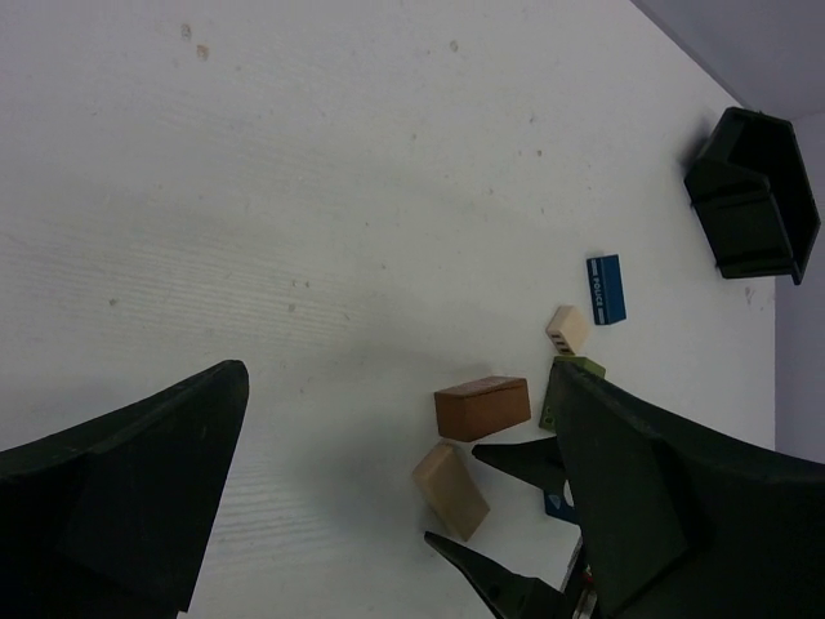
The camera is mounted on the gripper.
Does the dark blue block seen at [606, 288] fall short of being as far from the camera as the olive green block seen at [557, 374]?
no
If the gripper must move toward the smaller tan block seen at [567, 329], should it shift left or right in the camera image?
right
